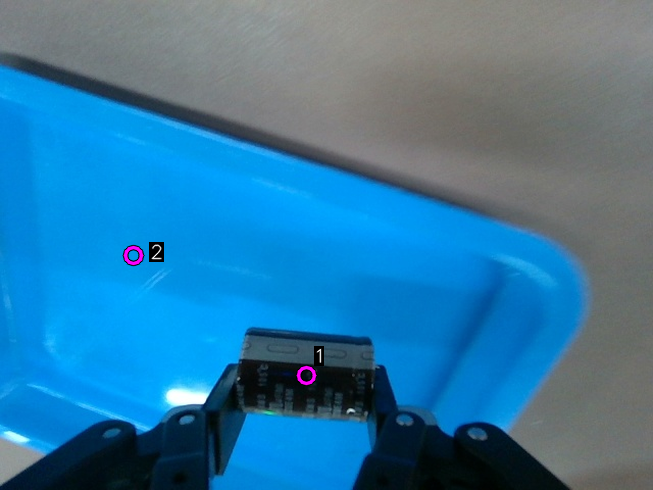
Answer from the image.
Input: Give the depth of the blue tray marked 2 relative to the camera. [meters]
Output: 0.228 metres
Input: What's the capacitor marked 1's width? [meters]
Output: 0.028 metres
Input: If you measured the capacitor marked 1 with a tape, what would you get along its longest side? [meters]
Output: 0.045 metres
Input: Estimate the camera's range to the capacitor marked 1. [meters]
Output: 0.129 metres
